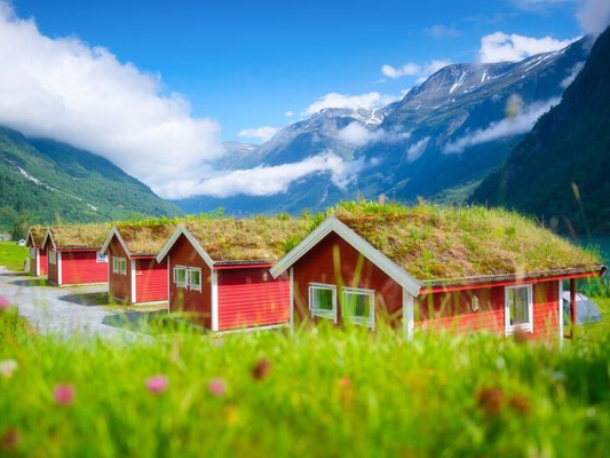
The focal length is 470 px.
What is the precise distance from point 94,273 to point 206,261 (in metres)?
24.5

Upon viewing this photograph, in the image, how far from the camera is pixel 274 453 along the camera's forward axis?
163 centimetres

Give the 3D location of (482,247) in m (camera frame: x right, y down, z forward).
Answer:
(4.78, 0.51, 12.74)

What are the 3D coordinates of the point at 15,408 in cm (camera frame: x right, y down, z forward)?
(-125, 77, 198)

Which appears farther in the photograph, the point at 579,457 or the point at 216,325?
the point at 216,325

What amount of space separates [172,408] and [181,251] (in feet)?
66.3

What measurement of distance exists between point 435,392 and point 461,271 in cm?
963

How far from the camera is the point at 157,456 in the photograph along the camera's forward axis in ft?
5.32

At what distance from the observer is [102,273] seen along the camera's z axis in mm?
38788

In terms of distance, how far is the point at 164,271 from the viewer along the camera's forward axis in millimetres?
28782

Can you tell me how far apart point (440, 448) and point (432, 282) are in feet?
29.2

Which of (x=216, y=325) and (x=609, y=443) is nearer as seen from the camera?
(x=609, y=443)

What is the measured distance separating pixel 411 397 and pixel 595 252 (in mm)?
15804

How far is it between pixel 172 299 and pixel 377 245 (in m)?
13.6

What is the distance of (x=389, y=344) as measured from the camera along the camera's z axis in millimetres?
3300

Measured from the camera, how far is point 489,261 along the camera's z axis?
12.2 meters

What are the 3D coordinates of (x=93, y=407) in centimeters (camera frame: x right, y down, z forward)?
(-88, 74, 192)

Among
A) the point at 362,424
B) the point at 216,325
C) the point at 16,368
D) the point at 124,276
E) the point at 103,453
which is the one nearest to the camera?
the point at 103,453

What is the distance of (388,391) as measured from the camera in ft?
7.24

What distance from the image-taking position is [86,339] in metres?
3.62

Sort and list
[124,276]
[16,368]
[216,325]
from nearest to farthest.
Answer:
1. [16,368]
2. [216,325]
3. [124,276]

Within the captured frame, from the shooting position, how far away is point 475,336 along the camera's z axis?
3.75m

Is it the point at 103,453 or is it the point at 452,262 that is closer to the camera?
the point at 103,453
